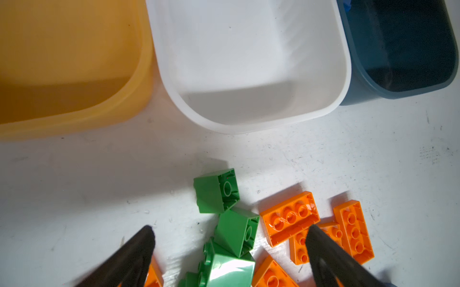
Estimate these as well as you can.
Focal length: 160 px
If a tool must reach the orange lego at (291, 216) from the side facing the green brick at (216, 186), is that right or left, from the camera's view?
left
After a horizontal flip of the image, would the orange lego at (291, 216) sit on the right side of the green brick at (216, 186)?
no
